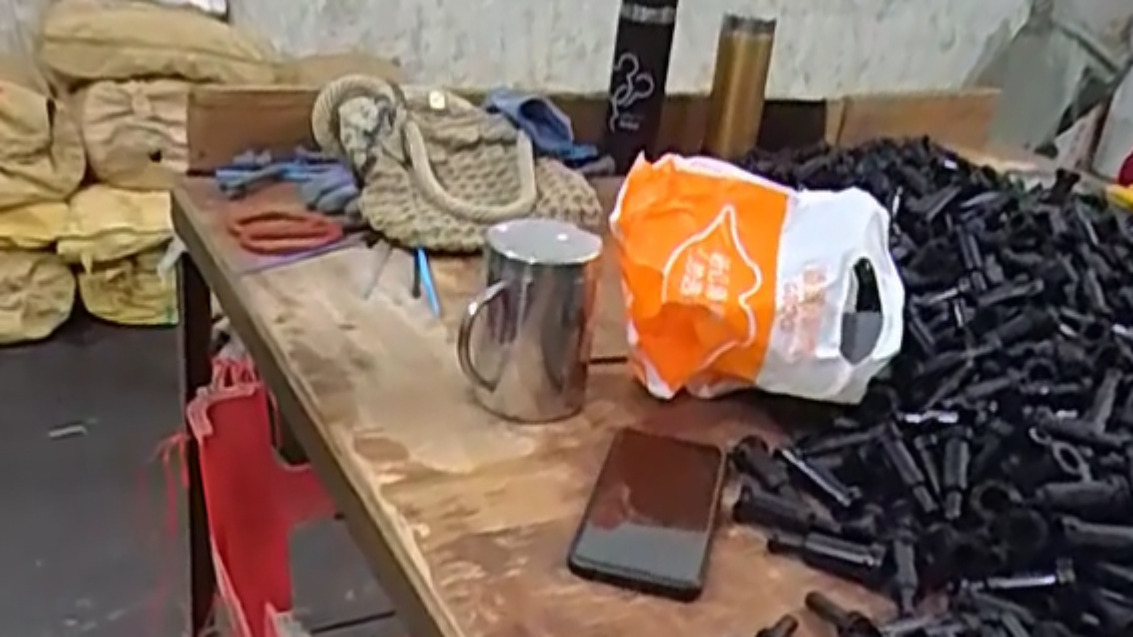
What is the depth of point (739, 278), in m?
0.74
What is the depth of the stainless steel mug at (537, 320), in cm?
77.2
